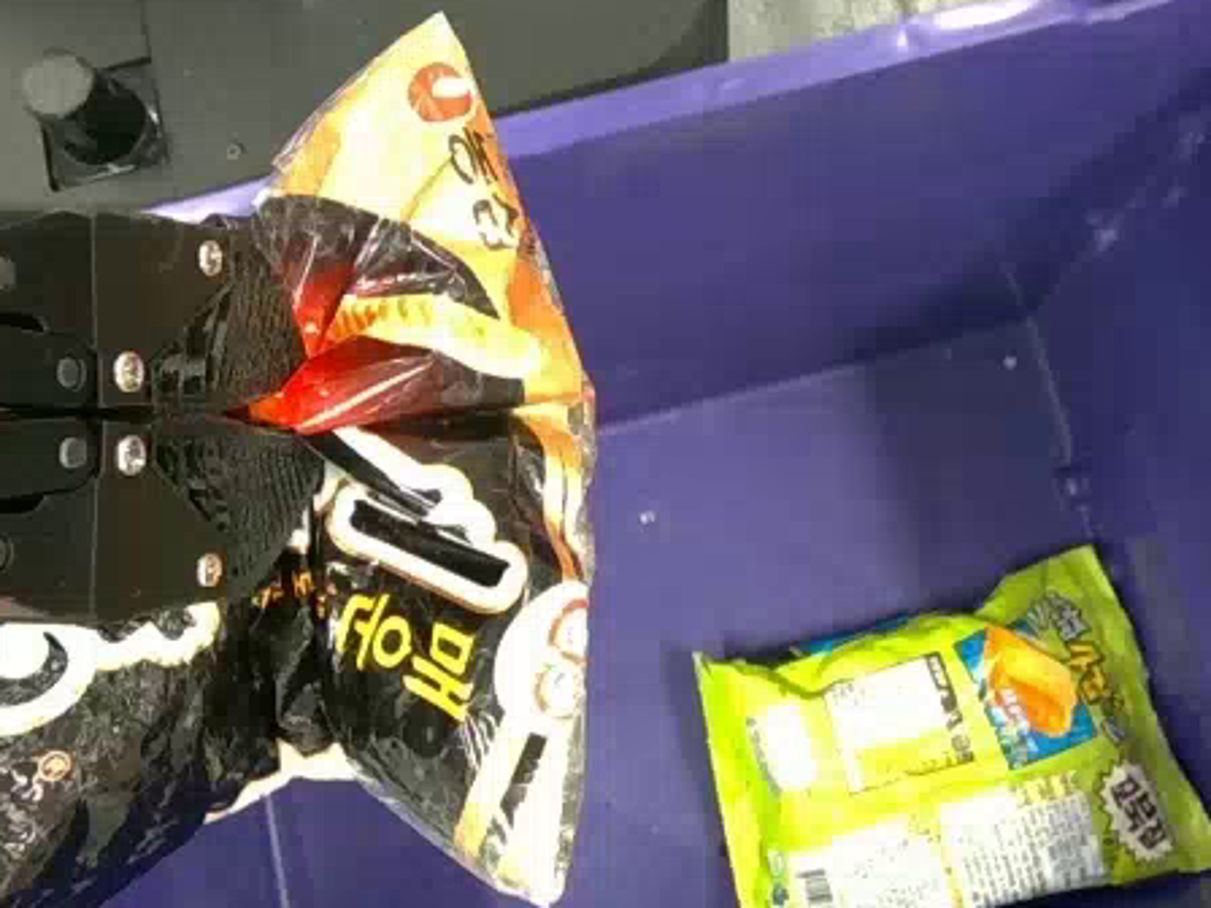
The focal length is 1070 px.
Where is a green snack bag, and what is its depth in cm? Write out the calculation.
Pixel: (958, 768)
Endpoints: (720, 807), (1151, 706)
Size in pixels = sqrt((1151 - 720)^2 + (807 - 706)^2) = 443 px
Real size: about 14.7 cm
Depth = focal length * real size / size in pixels = 1070 * 14.7 / 443 = 35.5 cm
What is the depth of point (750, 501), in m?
0.391
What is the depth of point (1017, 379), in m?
0.395
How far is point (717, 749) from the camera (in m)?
0.358
